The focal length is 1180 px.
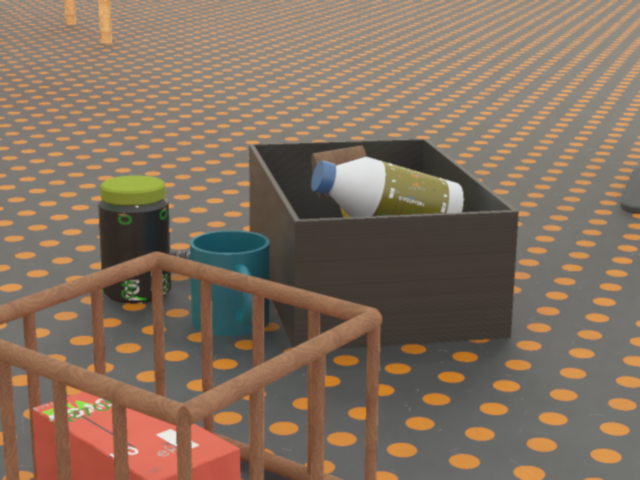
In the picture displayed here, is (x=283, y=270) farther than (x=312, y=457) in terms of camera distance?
Yes

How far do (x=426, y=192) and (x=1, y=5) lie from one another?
9.145ft

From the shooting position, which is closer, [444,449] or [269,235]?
[444,449]

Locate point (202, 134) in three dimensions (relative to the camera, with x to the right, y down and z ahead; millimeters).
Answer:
(-188, -168, 1890)

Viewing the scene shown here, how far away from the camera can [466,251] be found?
1045 millimetres

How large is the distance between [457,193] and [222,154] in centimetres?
68.5

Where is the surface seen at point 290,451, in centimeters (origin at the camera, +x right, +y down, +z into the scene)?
(-2.2, 15.4, 86.4)

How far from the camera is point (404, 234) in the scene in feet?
3.376

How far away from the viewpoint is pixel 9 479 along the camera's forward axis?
71.0 centimetres

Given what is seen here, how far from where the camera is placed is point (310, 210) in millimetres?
1319

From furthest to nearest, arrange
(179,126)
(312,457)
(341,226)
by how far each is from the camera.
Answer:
(179,126) → (341,226) → (312,457)

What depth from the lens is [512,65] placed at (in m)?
2.594

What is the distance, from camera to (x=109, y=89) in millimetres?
2263

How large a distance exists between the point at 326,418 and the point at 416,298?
17.8cm

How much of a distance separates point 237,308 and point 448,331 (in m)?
0.191

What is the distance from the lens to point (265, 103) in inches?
84.43

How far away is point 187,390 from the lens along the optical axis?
963 mm
